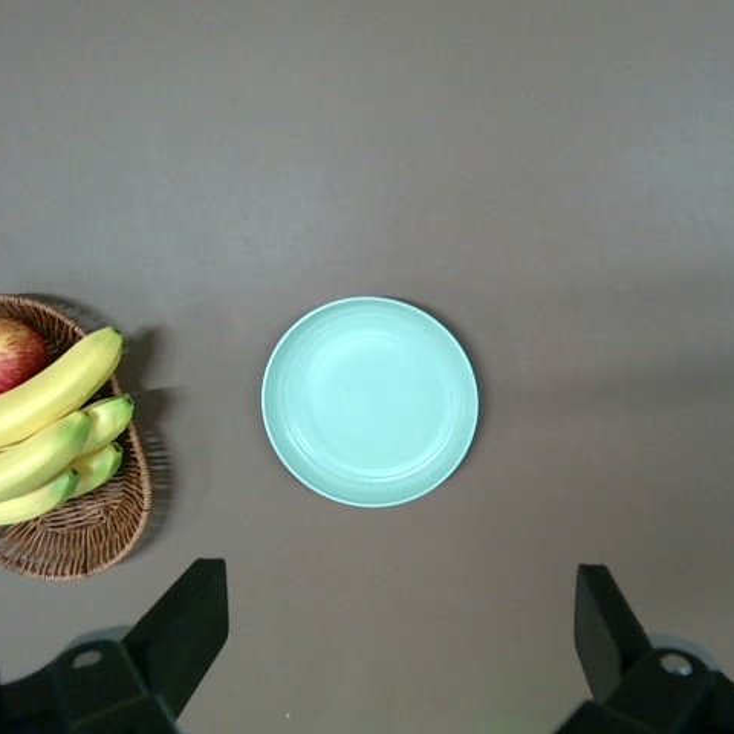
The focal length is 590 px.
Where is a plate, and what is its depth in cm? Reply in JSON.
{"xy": [369, 383], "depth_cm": 56.1}
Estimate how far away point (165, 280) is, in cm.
54.8
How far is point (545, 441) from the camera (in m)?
0.57
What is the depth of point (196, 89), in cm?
51.4
